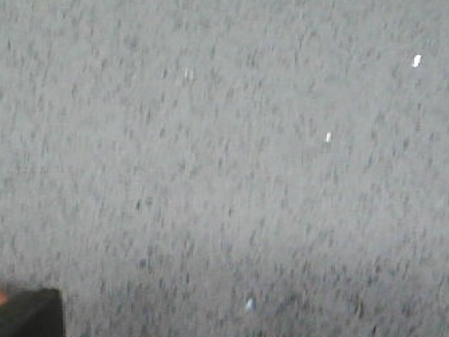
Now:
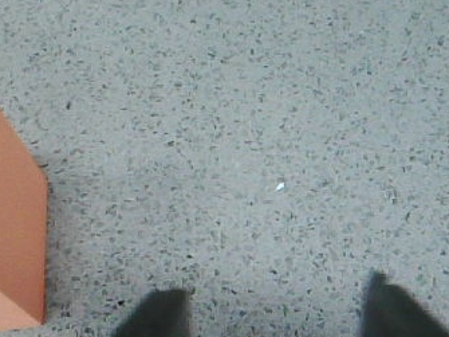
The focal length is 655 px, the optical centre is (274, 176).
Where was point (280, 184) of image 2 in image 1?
[249, 303]
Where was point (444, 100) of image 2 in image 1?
[409, 206]
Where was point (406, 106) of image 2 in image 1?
[372, 214]
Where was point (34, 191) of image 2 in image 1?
hidden
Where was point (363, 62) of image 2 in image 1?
[330, 169]
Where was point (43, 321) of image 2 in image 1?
out of view
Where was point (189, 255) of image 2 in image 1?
out of view
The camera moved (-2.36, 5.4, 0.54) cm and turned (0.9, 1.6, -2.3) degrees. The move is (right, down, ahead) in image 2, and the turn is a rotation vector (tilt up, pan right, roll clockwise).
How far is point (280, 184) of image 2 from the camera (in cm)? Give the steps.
Match in image 1: (249, 303)
Lens distortion: small
With the camera's turn undone = (249, 303) rotated by (-0.9, -1.6, 2.3) degrees = (225, 312)
Parallax in y = 312 − 184 = 128 px
Pixels from centre = 312 − 176 = 136 px
Depth = (focal length × move down − pixels from centre × move ahead) / parallax = (655 × 5.4 − 136 × 0.54) / 128 = (3537 − 73.44) / 128 = 3463.56 / 128 = 27.1 cm
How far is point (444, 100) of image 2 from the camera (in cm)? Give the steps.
Match in image 1: (409, 206)
Lens distortion: small
With the camera's turn undone = (409, 206) rotated by (-0.9, -1.6, 2.3) degrees = (389, 221)
Parallax in y = 221 − 100 = 121 px
Pixels from centre = 221 − 176 = 45 px
Depth = (focal length × move down − pixels from centre × move ahead) / parallax = (655 × 5.4 − 45 × 0.54) / 121 = (3537 − 24.3) / 121 = 3512.7 / 121 = 29.0 cm
